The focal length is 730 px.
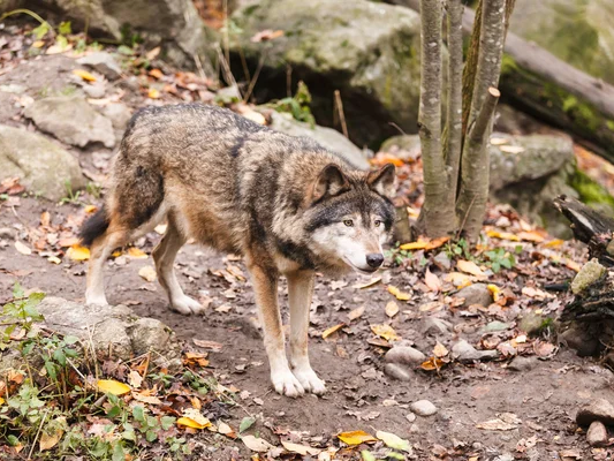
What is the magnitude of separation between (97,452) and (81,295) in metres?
2.56

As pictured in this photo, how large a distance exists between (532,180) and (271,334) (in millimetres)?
5666

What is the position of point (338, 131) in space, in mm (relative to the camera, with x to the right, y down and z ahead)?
(487, -1542, 11408)

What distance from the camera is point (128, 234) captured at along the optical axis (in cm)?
626

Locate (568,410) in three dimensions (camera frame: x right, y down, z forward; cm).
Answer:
(193, 133, 534)

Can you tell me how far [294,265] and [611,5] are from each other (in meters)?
12.8

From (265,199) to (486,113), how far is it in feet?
8.49

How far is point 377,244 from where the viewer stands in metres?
5.13

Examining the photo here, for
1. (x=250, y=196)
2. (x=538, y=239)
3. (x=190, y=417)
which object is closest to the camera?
(x=190, y=417)

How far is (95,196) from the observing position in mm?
8385

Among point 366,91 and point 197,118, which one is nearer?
point 197,118

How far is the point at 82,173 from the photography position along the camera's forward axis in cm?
851

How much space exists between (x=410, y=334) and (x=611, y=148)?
5471mm

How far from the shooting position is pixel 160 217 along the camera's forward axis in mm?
6225

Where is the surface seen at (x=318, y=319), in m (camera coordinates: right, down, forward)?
(0.11, 0.85, 6.98)

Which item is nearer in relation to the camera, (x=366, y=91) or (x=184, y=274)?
(x=184, y=274)

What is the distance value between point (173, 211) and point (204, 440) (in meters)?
2.26

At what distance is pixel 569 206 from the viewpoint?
6621 millimetres

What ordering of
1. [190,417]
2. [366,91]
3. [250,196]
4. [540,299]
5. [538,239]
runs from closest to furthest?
[190,417] < [250,196] < [540,299] < [538,239] < [366,91]

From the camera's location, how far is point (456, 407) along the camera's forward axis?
5572 mm

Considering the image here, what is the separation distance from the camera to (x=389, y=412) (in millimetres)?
5529

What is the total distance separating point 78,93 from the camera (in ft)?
31.3

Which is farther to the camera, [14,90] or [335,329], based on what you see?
[14,90]
